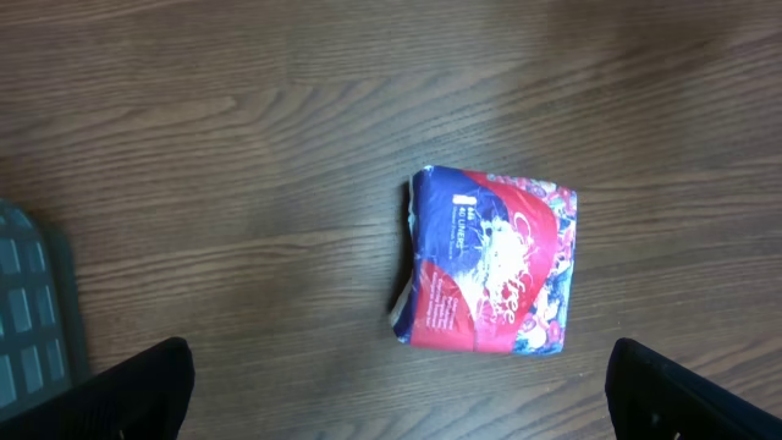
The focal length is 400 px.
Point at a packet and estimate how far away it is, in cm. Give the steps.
Position in the image: (496, 263)
Edges: (474, 350), (496, 176)
Size in the image = √((496 − 474)² + (350 − 176)²) = 175 px
Physical size ≈ 12.8 cm
Depth = focal length × physical size ÷ size in the image = 400 × 12.8 ÷ 175 = 29.3 cm
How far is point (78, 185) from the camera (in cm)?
32.1
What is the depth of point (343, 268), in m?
0.334
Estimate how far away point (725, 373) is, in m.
0.355
